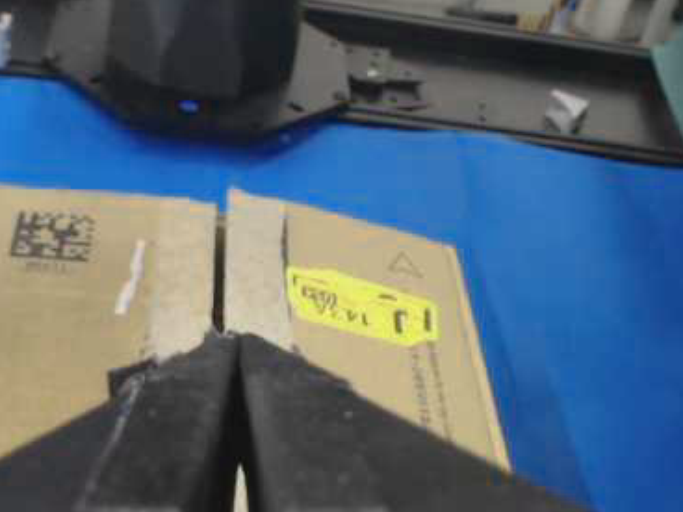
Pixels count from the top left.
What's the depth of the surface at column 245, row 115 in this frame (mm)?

Its depth is about 768 mm.

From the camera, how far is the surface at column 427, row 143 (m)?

Close to 0.821 m.

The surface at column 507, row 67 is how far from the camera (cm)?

Around 95.9 cm.

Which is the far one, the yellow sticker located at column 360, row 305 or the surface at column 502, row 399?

It would be the surface at column 502, row 399.

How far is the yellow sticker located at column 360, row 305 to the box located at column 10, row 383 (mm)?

The distance is about 140 mm.

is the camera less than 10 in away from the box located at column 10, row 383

Nope

